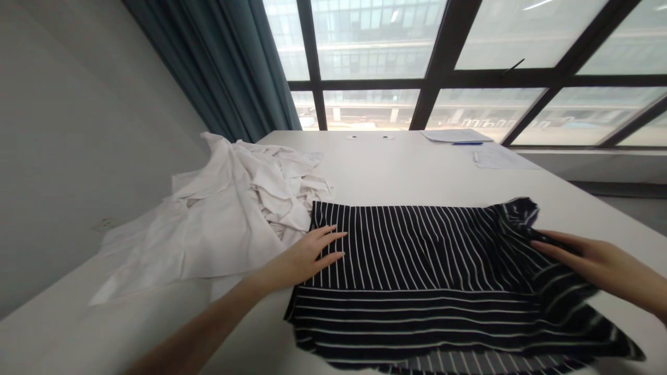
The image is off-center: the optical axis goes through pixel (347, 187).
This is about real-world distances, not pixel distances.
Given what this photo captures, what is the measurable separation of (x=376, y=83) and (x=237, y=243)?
1481 millimetres

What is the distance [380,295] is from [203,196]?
499 mm

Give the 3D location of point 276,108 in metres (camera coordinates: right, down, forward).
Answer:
(-0.484, -0.717, 1.116)

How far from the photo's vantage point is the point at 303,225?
363 mm

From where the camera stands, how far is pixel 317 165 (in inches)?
24.70

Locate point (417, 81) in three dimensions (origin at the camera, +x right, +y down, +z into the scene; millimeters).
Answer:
(488, -973, 1127)

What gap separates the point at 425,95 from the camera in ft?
3.826

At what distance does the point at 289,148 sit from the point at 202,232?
40.2cm

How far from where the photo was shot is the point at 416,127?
1337mm

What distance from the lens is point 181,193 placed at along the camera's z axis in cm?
42.2

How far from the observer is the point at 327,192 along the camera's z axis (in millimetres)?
468

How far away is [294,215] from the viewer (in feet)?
1.232

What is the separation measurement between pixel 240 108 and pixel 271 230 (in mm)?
1276

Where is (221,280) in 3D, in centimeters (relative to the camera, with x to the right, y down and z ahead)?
(-22.1, 21.9, 28.7)

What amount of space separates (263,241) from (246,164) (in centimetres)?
28.7

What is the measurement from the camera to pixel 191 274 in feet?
0.981

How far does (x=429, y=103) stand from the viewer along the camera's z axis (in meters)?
1.194
